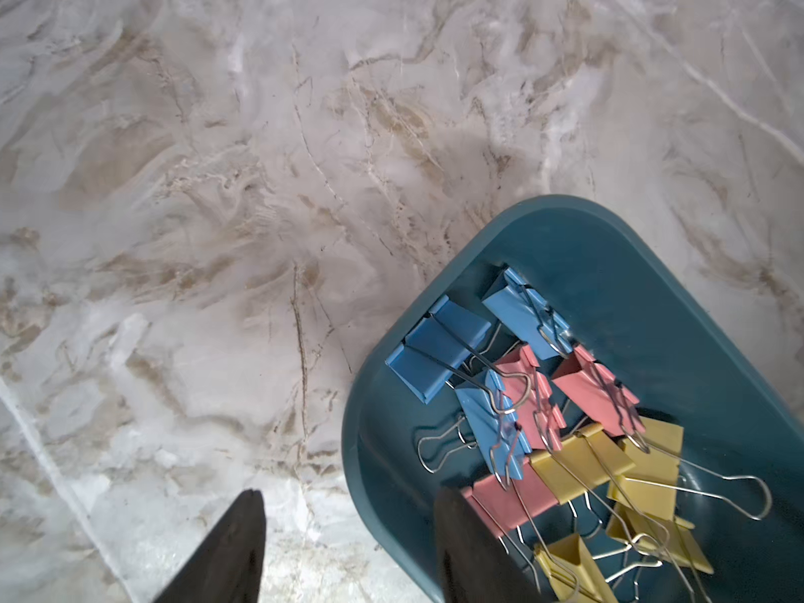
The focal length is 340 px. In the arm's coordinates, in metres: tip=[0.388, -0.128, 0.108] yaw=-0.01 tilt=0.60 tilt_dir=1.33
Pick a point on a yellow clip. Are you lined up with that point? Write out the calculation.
Yellow clip: pixel (575, 455)
Spot straight below the gripper: (338, 462)
Offset right in the picture ≈ 0.142 m
Offset up in the picture ≈ -0.016 m (as if seen from straight overhead; perspective puts the point's pixel above the landing spot)
Picture right, in the arm's axes = (cos(yaw), sin(yaw)) = (cos(-0.01), sin(-0.01)) = (1.000, -0.010)
Picture up, in the arm's axes = (-sin(yaw), cos(yaw)) = (0.010, 1.000)
Move = offset right * picture right + offset up * picture up = 0.142 * (1.000, -0.010) + (-0.016) * (0.010, 1.000) = (0.142, -0.017) m
Goal = tip + move = (0.388, -0.128) + (0.142, -0.017) = (0.530, -0.145) m
Length of the move = sqrt(0.142^2 + (-0.017)^2) = 0.143 m
Lined up (within 0.02 m)? 0.143 >= 0.02, so no
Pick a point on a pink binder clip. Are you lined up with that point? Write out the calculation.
Pink binder clip: pixel (582, 378)
Spot straight below the gripper: (338, 462)
Offset right in the picture ≈ 0.150 m
Offset up in the picture ≈ 0.024 m
Picture right, in the arm's axes = (cos(yaw), sin(yaw)) = (cos(-0.01), sin(-0.01)) = (1.000, -0.010)
Picture up, in the arm's axes = (-sin(yaw), cos(yaw)) = (0.010, 1.000)
Move = offset right * picture right + offset up * picture up = 0.150 * (1.000, -0.010) + 0.024 * (0.010, 1.000) = (0.150, 0.022) m
Goal = tip + move = (0.388, -0.128) + (0.150, 0.022) = (0.538, -0.106) m
Length of the move = sqrt(0.150^2 + 0.022^2) = 0.152 m
Lined up (within 0.02 m)? 0.152 >= 0.02, so no
